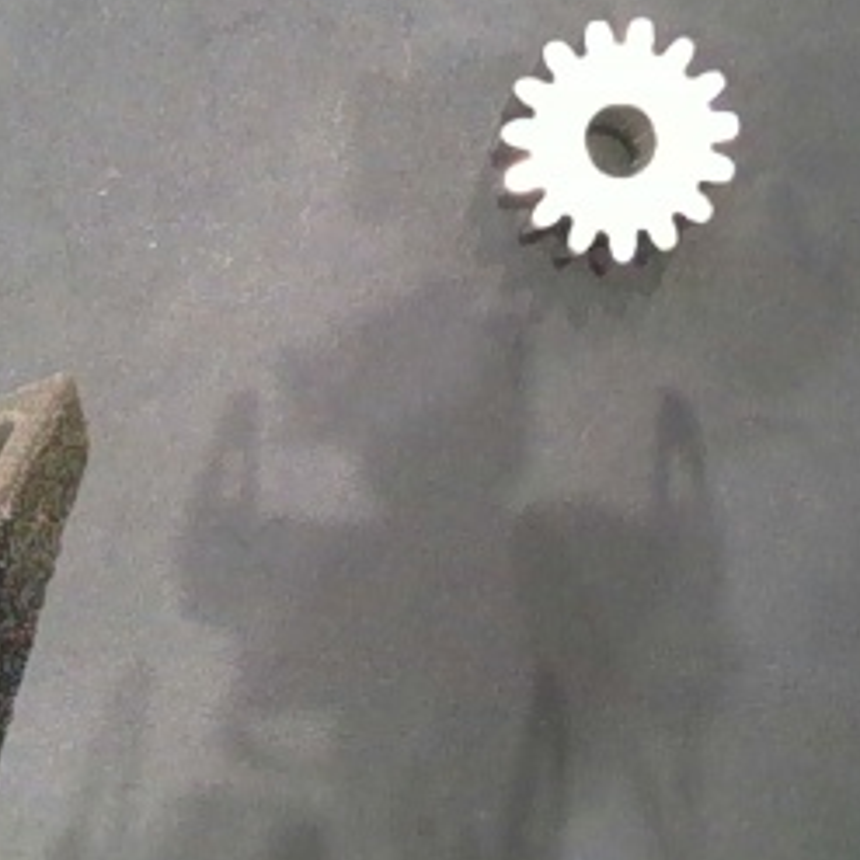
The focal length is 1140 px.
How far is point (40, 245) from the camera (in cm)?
27.0
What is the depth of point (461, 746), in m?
0.286
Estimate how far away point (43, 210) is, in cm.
26.9
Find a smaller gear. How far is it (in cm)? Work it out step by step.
Location: (621, 134)
Opposite edges: (569, 226), (677, 39)
Size in pixels = √((677 - 569)² + (226 - 39)²) = 216 px
Real size ≈ 4.5 cm
Depth = focal length · real size / size in pixels = 1140 · 4.5 / 216 = 23.8 cm
